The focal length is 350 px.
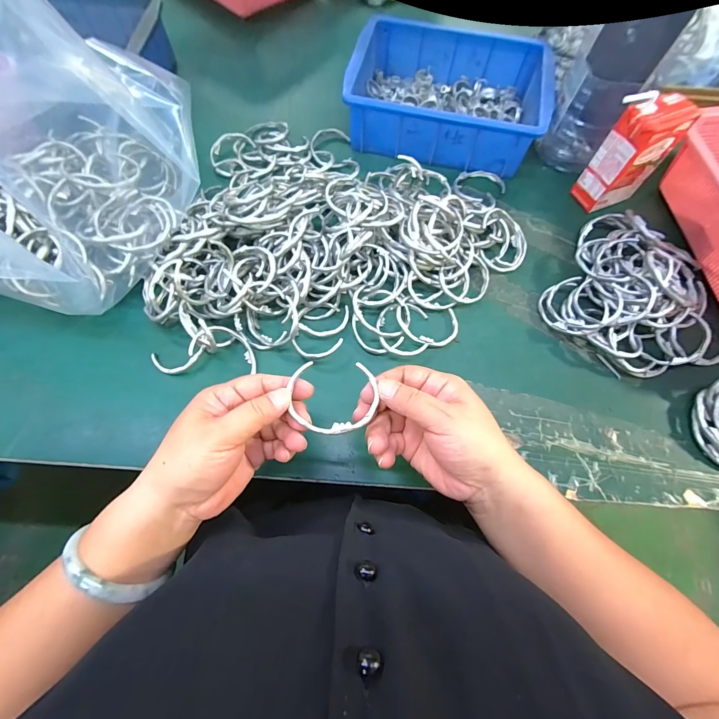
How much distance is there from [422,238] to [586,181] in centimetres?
23.6

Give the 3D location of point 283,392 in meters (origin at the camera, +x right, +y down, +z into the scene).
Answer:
(-0.054, 0.024, 0.251)

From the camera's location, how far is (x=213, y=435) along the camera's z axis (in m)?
0.220

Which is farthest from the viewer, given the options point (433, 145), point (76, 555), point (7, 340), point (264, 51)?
point (264, 51)

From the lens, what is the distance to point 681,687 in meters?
0.205

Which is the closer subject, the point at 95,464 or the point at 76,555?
the point at 76,555

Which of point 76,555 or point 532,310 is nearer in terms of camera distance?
point 76,555

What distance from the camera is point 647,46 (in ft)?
1.183

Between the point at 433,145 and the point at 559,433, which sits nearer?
the point at 559,433

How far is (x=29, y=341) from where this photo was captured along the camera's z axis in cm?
35.4

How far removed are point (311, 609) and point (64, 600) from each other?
0.161m

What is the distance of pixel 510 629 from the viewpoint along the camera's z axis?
16.3 centimetres

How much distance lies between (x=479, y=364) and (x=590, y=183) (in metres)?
0.268

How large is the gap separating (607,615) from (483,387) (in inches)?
7.47

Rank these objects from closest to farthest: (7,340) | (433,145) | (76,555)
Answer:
(76,555) → (7,340) → (433,145)

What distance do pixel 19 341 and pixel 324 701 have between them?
423mm

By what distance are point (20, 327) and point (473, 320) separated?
469 millimetres

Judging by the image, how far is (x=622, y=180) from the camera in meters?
0.404

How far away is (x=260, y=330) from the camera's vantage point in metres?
0.370

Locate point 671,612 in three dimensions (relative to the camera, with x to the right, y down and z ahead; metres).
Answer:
(0.201, 0.162, 0.225)

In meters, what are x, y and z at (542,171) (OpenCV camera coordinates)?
(0.250, -0.255, 0.471)

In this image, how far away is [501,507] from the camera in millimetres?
236

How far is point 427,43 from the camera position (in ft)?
1.552
